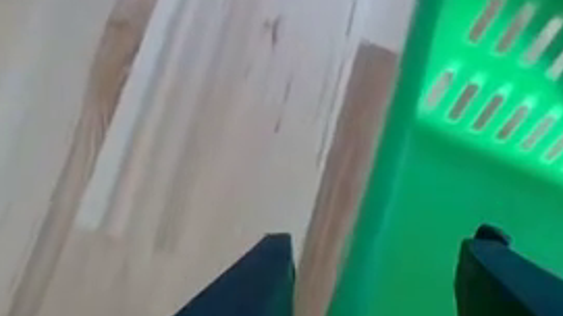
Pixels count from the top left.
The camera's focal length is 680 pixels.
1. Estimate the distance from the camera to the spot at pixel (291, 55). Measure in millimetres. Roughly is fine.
That's 296 millimeters.
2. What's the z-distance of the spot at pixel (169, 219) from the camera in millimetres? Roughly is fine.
I'd say 270 millimeters.
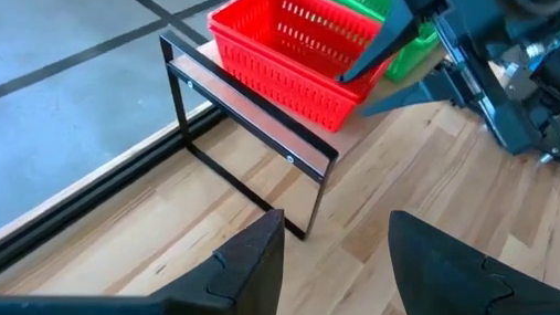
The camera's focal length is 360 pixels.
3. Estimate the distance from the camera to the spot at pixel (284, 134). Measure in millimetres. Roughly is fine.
That's 322 millimeters.
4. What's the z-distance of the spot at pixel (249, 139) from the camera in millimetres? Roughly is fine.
I'd say 509 millimeters.
